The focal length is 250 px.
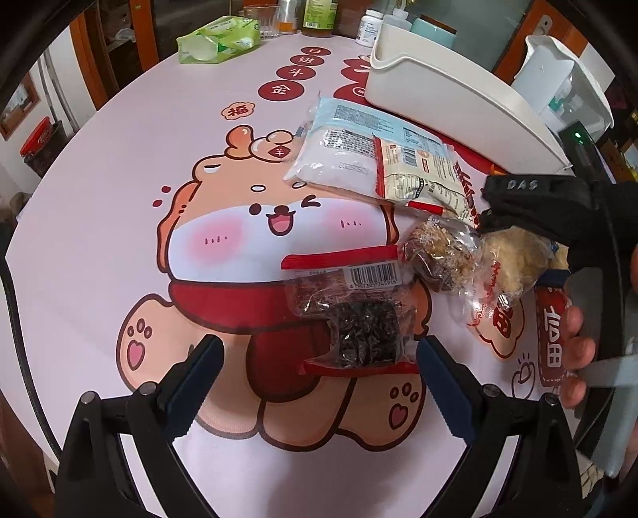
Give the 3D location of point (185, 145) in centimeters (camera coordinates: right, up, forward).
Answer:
(-12.3, 11.8, 18.5)

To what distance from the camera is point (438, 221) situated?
0.15 meters

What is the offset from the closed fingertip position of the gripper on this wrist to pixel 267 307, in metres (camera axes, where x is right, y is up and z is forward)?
(-0.029, 0.012, 0.014)

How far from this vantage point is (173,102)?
212 mm

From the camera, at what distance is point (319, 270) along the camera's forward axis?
157 mm

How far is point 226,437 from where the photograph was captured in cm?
11.2

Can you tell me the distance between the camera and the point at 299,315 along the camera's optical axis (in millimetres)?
144

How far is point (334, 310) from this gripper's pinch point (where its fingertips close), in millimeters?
17

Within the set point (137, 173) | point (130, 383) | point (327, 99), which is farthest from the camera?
point (327, 99)

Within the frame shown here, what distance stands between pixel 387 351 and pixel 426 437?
76 millimetres

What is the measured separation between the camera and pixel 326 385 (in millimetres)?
132

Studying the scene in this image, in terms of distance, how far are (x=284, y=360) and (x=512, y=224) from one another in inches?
7.06

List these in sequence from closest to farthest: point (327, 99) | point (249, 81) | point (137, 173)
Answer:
point (137, 173) < point (327, 99) < point (249, 81)

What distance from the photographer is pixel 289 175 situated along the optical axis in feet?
0.54

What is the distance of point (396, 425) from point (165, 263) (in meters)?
0.18

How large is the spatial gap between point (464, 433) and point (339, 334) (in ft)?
0.27

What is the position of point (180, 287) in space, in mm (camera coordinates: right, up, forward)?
(-87, -11, 140)

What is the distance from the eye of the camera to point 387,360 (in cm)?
12.4

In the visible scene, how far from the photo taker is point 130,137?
18.4 cm

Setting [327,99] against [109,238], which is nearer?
[109,238]

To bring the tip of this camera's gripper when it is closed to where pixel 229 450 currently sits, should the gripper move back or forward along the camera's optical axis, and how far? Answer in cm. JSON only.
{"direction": "back", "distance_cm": 2.2}

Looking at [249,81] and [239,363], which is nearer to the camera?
[239,363]

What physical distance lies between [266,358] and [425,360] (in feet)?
0.28

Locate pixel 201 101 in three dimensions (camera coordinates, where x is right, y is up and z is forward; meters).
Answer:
(-0.136, 0.198, 0.214)

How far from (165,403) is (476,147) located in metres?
0.37

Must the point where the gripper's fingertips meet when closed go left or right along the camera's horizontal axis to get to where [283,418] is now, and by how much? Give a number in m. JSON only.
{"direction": "left", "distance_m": 0.019}

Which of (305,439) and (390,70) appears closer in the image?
(305,439)
